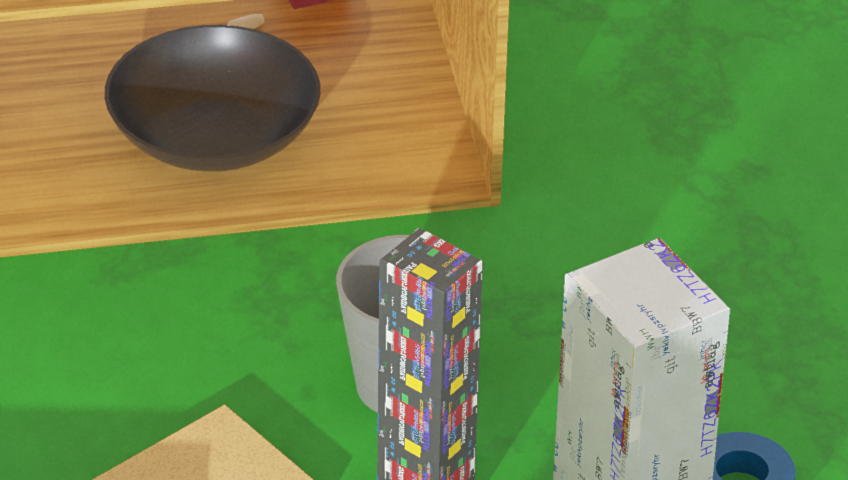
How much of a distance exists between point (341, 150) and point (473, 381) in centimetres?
35.5

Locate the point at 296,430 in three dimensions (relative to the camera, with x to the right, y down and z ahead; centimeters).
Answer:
(-7.9, 11.8, 208.4)

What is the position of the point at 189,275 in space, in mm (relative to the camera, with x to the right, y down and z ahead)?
(-152, 23, 2191)

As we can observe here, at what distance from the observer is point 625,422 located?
1.892 m

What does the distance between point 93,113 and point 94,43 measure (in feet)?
0.258

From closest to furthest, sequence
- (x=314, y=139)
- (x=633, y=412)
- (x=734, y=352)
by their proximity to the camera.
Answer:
1. (x=633, y=412)
2. (x=734, y=352)
3. (x=314, y=139)

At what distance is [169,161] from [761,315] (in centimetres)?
40.1

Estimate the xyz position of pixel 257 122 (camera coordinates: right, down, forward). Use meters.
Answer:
(-0.113, -0.080, 2.295)

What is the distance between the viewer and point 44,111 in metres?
2.307

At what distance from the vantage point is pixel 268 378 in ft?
6.951

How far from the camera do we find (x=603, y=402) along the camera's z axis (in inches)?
75.12

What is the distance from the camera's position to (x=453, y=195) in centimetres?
224.6

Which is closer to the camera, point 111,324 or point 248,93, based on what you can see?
point 111,324

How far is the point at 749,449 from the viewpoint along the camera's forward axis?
205.0 centimetres

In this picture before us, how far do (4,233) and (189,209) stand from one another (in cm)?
12.3

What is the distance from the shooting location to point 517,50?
7.803 feet

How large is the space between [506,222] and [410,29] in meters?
0.211

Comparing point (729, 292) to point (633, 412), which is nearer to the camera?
point (633, 412)

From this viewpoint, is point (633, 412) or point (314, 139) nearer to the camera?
point (633, 412)

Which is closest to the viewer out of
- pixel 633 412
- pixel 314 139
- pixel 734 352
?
pixel 633 412

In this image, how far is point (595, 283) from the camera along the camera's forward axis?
1.890m

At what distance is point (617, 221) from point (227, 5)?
349mm

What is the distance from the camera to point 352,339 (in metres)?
2.063
